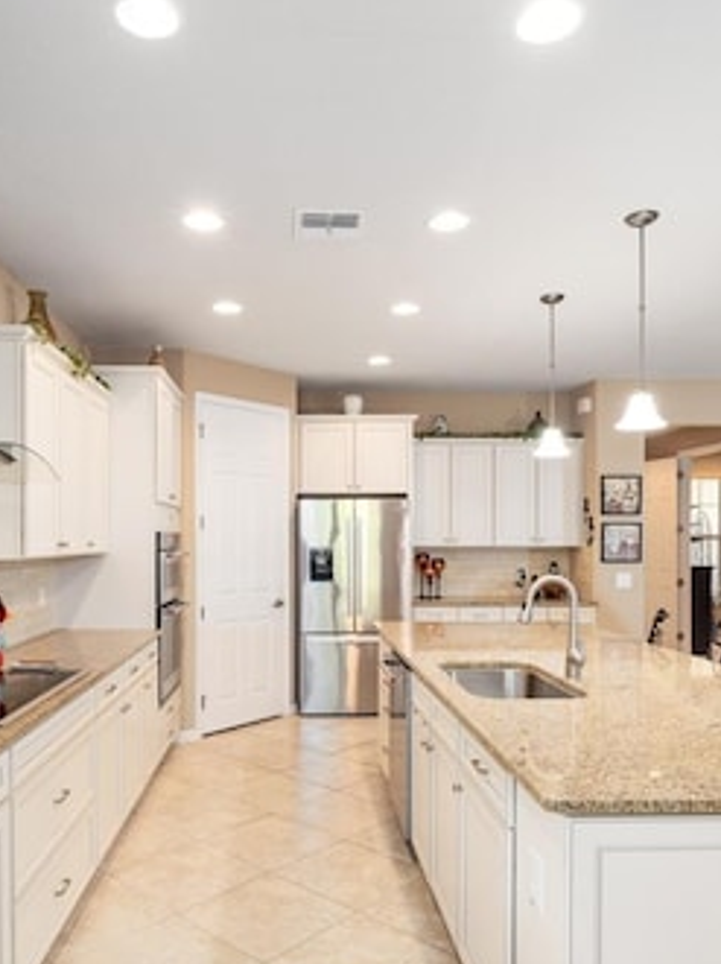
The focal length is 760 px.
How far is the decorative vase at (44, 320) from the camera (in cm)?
318.7
